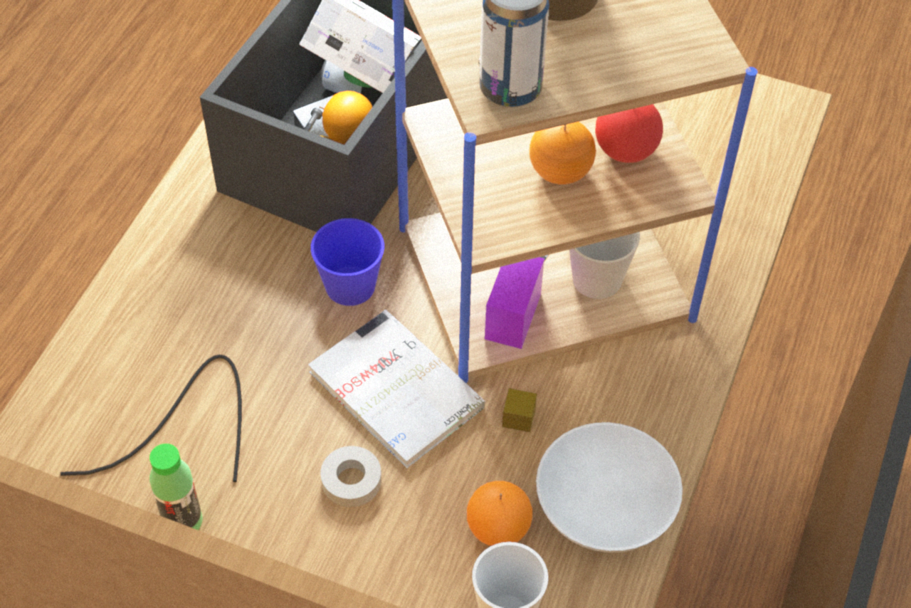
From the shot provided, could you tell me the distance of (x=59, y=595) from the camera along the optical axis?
129.2 cm

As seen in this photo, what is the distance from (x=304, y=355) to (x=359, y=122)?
0.288m

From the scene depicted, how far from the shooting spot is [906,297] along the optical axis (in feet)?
6.238

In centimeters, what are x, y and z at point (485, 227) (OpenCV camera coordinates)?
(3.1, -8.1, 158.3)

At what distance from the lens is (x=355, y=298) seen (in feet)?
5.804

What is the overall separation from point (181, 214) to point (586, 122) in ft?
1.756

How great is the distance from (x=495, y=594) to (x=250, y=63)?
714 millimetres

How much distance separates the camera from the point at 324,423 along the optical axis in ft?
5.532

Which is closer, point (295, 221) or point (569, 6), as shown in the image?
point (569, 6)

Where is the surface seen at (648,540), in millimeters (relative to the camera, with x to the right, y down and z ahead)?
(201, 247, 1553)

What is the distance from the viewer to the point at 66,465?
1650 millimetres

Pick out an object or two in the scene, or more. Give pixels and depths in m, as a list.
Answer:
- bowl (608, 487): 1.637 m

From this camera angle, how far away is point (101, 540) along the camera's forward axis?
3.773 feet

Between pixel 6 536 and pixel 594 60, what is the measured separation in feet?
2.297

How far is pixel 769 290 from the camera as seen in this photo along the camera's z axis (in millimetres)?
2788

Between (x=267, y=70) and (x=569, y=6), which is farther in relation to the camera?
(x=267, y=70)

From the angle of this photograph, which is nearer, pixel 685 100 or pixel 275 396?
pixel 275 396

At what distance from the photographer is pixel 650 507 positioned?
5.304 feet
